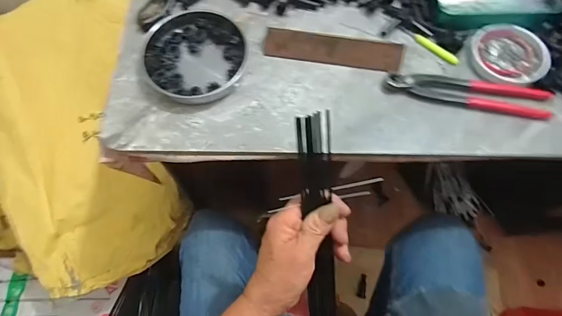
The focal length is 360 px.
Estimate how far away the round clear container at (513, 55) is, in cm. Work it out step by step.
Edges: (466, 55), (551, 55)
Real size parallel to the image plane ≈ 11.0 cm
Size in pixels = 551 − 466 = 85 px
Depth = focal length × real size / size in pixels = 360 × 11.0 / 85 = 46.6 cm
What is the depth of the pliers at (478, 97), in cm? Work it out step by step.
Edges: (382, 83), (551, 110)
Real size parallel to the image plane ≈ 20.9 cm
Size in pixels = √((551 − 382)² + (110 − 83)²) = 171 px
Depth = focal length × real size / size in pixels = 360 × 20.9 / 171 = 44.0 cm
